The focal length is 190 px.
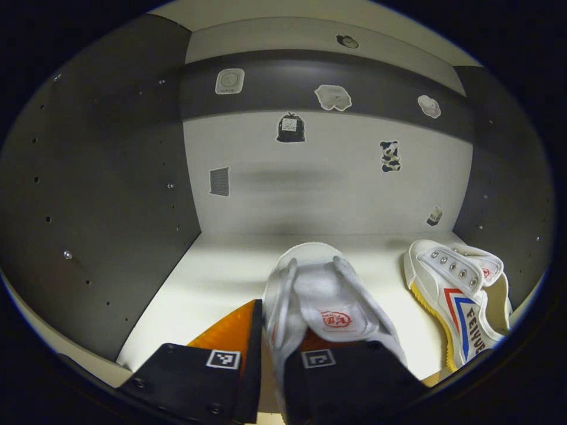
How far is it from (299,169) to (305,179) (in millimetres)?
20

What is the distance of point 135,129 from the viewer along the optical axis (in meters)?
0.133

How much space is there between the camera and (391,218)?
1.006 ft

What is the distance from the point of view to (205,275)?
221 mm

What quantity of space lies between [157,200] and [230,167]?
0.121m

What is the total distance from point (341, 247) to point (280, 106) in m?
0.257

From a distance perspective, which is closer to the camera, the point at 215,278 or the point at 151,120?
the point at 151,120

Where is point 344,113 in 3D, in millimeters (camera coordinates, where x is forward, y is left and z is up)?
(222, -88, 157)

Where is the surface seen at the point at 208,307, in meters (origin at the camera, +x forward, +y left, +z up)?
(0.171, 0.081, -0.119)

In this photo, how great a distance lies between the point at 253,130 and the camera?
0.238m

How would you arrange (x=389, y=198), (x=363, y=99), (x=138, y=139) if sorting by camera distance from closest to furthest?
(x=138, y=139) → (x=363, y=99) → (x=389, y=198)

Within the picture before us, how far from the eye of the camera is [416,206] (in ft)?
0.953

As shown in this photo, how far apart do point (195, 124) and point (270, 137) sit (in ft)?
0.380

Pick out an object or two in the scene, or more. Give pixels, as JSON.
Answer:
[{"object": "white canvas shoe", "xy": [327, 295]}]

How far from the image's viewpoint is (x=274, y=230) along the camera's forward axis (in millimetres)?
327

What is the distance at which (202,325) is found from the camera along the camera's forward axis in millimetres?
146

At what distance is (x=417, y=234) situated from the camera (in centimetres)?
31.4

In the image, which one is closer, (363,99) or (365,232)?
(363,99)
